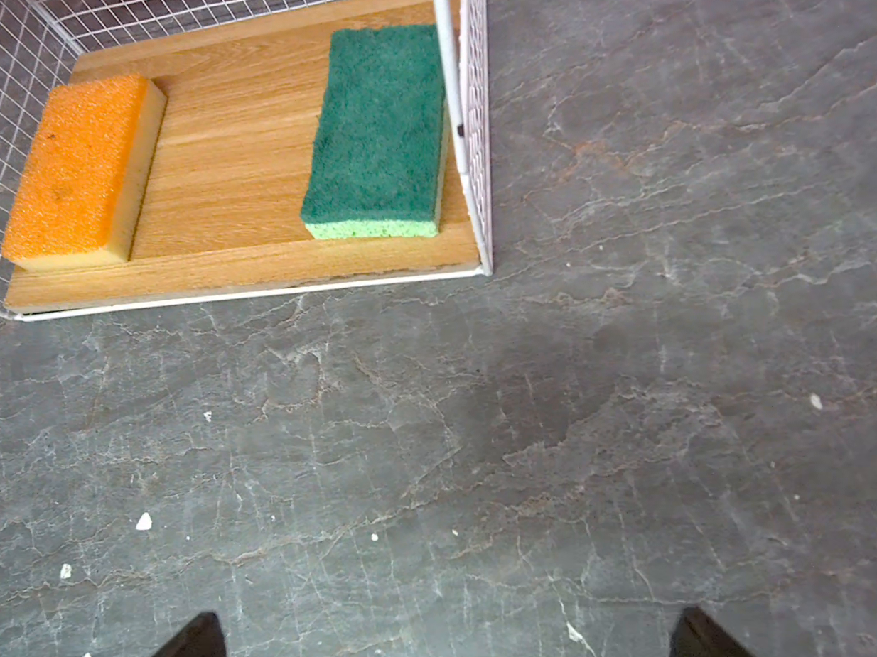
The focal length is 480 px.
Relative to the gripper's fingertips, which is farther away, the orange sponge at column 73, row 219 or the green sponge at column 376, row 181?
orange sponge

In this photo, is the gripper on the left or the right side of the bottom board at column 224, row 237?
right

